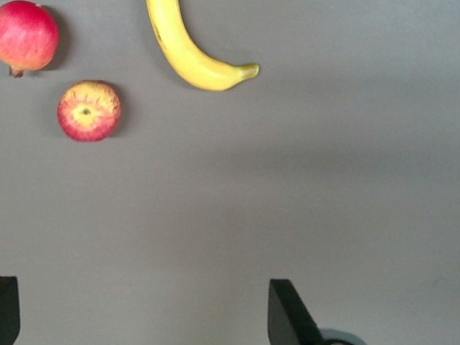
Planning a pinch grasp: is the apple seen at (90, 105) narrower than the 10 cm finger gap?
Yes.
